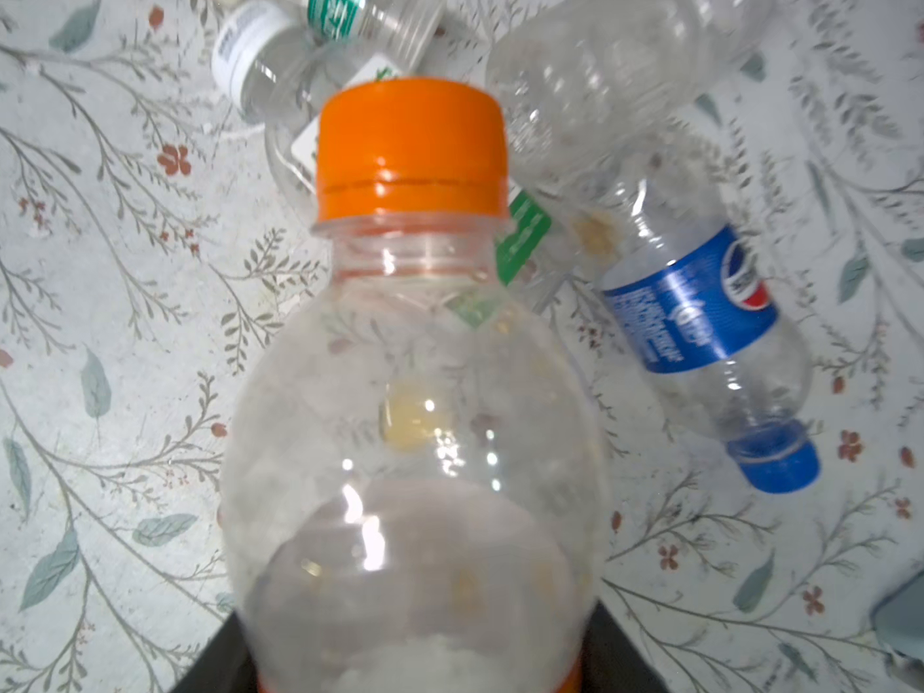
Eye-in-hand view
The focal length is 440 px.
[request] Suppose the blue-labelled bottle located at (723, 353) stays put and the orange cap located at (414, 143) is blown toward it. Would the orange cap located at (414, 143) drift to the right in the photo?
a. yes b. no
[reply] a. yes
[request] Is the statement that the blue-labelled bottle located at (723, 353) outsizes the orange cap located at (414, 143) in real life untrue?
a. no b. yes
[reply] a. no
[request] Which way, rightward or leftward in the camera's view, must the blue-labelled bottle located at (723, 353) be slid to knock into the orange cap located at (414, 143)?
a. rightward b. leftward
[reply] b. leftward
